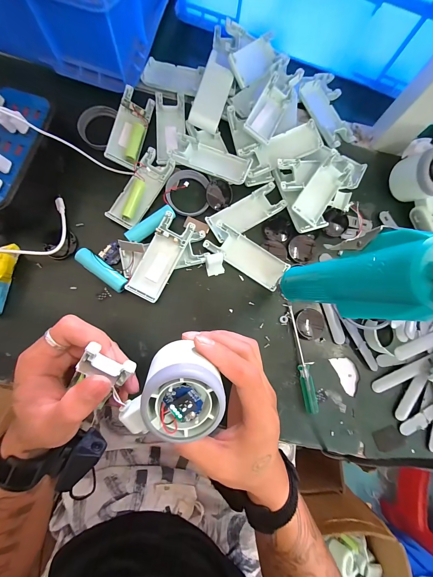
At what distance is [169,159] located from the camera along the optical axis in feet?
1.040

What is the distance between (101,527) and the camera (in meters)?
0.387

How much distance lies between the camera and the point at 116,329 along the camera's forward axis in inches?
11.81

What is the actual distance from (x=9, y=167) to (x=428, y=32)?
0.498 m

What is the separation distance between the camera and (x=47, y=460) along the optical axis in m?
0.249

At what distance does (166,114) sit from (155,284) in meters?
0.237

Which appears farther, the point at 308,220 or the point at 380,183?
the point at 380,183

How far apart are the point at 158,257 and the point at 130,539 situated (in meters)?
0.397

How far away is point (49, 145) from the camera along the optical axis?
11.01 inches

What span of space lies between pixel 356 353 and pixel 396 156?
0.273 m

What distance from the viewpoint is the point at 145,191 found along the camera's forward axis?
318 mm

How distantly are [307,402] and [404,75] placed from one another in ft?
1.472

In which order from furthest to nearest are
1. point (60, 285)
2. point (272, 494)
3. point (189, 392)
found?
point (60, 285), point (272, 494), point (189, 392)

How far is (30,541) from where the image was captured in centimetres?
27.8

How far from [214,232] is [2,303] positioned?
0.850ft

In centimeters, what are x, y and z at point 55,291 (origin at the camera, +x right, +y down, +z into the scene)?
(-19.3, 0.4, 30.1)

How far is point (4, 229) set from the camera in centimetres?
29.6

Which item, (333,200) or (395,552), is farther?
(395,552)

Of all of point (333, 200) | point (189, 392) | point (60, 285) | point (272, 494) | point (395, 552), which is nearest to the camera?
point (189, 392)

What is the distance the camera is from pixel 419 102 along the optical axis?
287 millimetres

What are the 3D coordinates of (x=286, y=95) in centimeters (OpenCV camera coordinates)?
(9.4, -26.2, 33.9)

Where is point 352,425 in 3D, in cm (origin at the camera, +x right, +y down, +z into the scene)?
(15.9, 16.1, 29.4)
